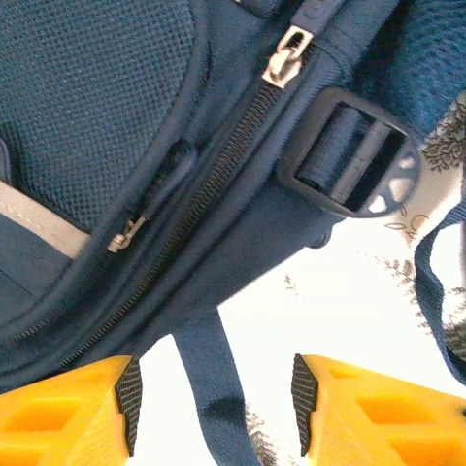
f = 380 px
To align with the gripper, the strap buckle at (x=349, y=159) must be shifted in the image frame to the left.
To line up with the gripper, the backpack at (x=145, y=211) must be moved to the right in this image.
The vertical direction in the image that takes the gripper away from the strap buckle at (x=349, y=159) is down.
